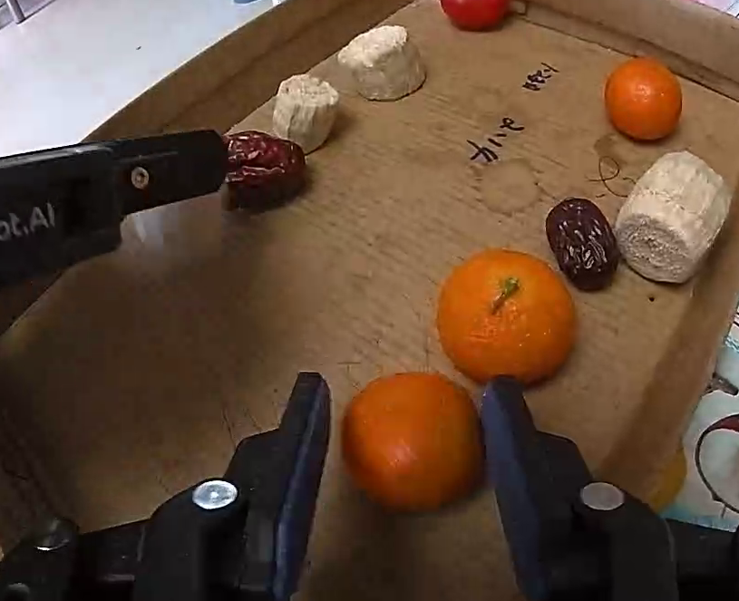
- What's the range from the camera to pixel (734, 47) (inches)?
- 7.0 inches
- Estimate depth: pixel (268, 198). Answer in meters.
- 0.193 meters
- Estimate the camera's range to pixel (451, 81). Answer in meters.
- 0.223 meters
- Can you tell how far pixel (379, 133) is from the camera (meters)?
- 0.211 meters
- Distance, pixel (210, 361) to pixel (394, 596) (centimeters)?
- 8.8 centimeters
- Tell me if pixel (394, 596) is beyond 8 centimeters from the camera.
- yes
